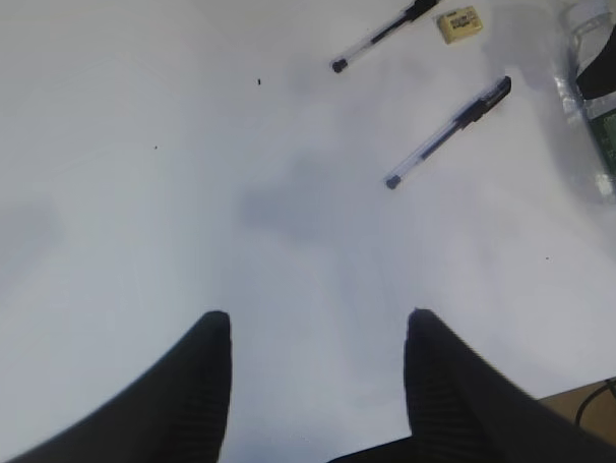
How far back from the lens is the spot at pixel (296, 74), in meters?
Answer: 0.371 m.
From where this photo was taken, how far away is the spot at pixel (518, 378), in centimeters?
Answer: 38.9 cm.
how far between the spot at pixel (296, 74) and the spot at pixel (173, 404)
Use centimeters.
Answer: 32.6 cm.
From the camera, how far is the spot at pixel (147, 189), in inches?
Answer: 12.9 in.
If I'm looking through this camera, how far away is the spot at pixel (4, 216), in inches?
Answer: 11.9 in.
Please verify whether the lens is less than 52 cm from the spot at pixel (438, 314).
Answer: Yes.
